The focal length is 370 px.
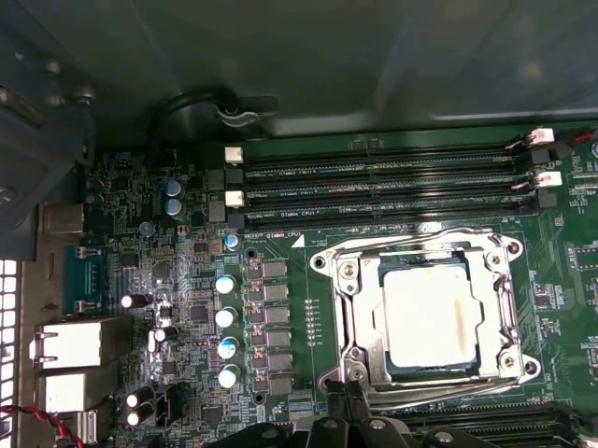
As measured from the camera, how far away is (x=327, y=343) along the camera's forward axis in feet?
0.56

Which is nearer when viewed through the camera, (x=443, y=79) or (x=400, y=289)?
(x=443, y=79)

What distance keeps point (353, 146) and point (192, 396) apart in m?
0.14

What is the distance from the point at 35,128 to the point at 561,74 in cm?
19.2

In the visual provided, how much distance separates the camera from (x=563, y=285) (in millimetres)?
176

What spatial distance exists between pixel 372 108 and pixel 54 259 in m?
0.15

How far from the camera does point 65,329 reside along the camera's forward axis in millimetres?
143

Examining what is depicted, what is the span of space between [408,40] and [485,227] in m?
0.10

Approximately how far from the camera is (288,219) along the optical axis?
0.18 metres

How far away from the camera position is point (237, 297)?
0.17 meters

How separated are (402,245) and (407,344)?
0.148ft

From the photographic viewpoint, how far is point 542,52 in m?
0.13

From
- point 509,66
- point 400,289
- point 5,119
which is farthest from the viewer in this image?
point 400,289

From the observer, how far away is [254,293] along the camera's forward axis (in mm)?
173

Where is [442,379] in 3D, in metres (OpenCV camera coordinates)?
(0.065, 0.068, 0.166)

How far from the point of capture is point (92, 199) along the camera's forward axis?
17.7 cm

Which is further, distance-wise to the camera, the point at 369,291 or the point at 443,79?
the point at 369,291

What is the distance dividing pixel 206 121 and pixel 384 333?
0.408ft

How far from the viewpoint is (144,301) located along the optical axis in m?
0.17

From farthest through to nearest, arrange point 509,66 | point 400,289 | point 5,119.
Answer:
point 400,289 → point 509,66 → point 5,119

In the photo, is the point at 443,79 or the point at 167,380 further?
the point at 167,380

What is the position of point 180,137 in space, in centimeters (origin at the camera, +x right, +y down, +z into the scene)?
(-5.7, -4.4, 17.7)

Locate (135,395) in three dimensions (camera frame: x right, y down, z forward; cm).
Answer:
(-7.1, 7.2, 15.8)
